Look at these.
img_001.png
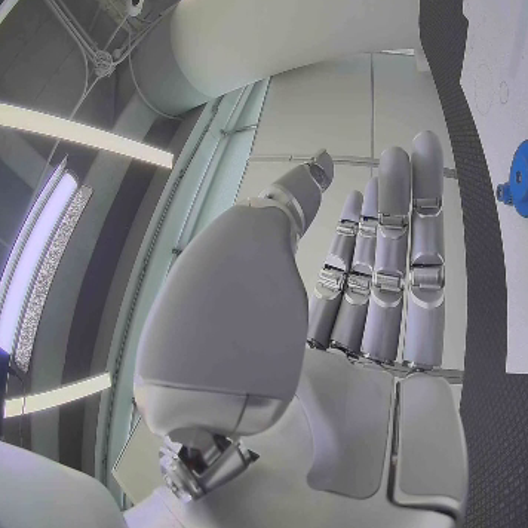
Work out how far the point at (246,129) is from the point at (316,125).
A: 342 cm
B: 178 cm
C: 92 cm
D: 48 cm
C
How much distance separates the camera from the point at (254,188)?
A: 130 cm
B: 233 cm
A
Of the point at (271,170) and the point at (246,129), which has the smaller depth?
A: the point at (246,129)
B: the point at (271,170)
B
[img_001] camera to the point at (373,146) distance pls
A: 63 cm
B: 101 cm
B
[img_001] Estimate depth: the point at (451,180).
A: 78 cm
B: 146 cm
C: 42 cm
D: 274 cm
A
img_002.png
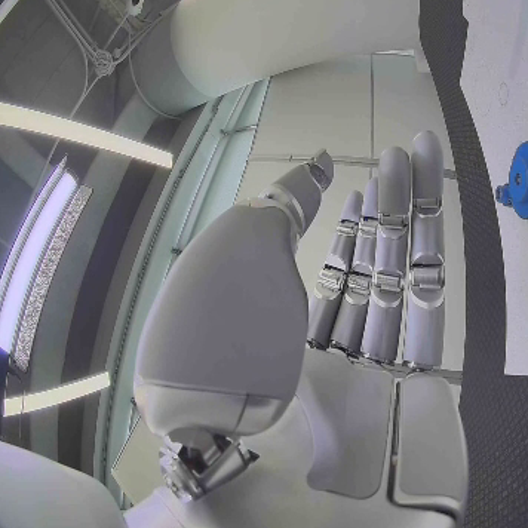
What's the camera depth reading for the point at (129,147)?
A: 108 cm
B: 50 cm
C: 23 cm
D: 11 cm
A
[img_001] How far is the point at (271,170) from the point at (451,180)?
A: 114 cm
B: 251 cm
A
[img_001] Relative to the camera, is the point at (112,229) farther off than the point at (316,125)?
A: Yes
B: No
A
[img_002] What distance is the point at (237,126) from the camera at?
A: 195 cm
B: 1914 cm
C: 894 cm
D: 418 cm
A
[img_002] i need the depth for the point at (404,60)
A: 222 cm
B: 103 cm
B
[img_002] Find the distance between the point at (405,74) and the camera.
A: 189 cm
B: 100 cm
B
